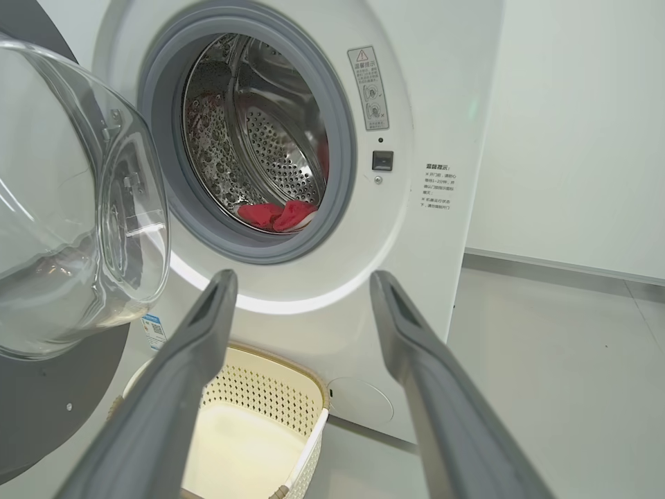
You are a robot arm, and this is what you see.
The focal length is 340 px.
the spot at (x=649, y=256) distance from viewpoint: 834 mm.
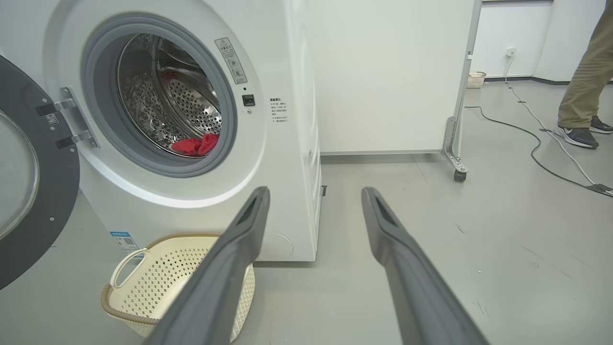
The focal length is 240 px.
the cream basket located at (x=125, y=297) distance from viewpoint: 477 mm.
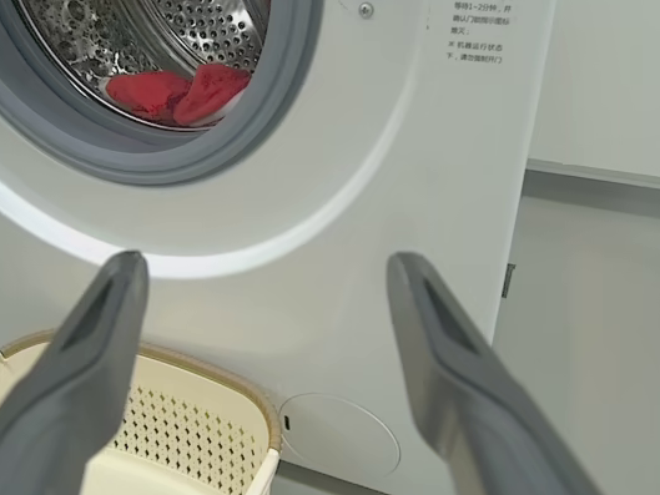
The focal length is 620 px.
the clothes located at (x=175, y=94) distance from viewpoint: 487 mm.
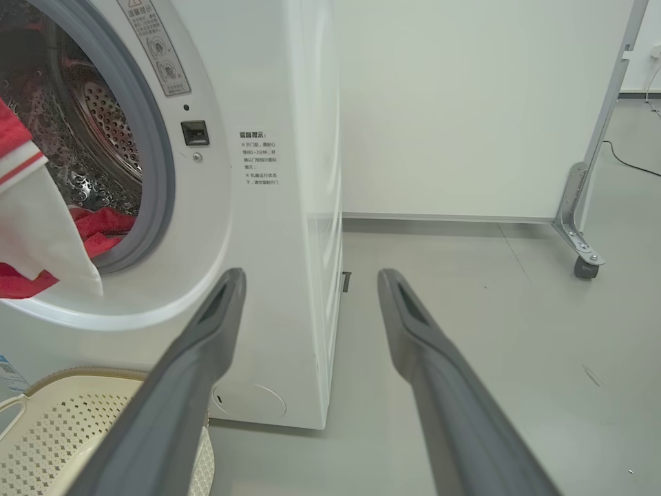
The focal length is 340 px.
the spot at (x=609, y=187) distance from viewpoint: 1235 mm.
